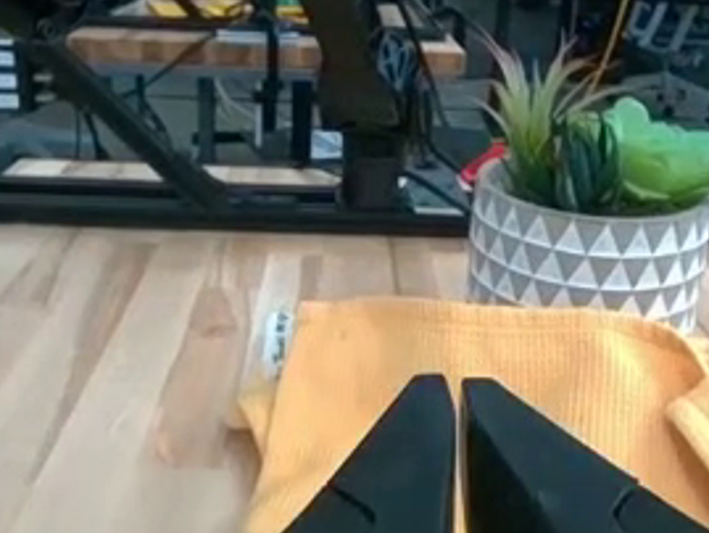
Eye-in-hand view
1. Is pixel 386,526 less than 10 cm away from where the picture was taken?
Yes.
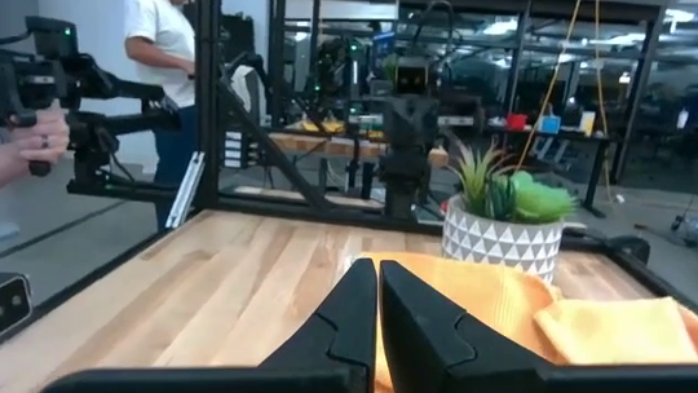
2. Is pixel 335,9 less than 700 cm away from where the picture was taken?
Yes.
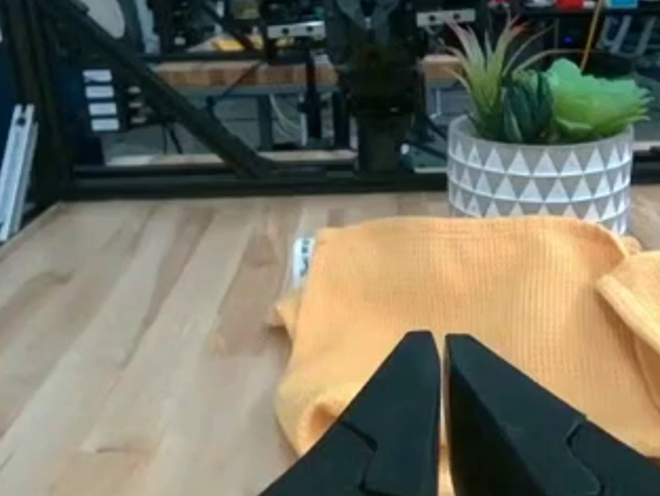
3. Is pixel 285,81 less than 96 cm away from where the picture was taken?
No.
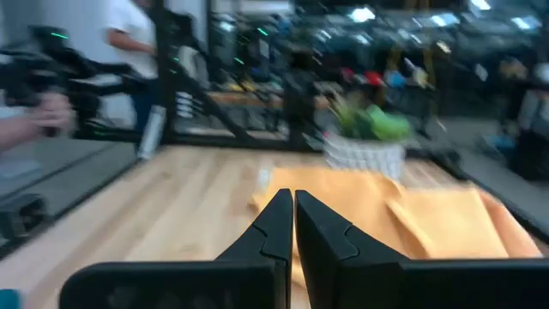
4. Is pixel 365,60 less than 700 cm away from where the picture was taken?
Yes.
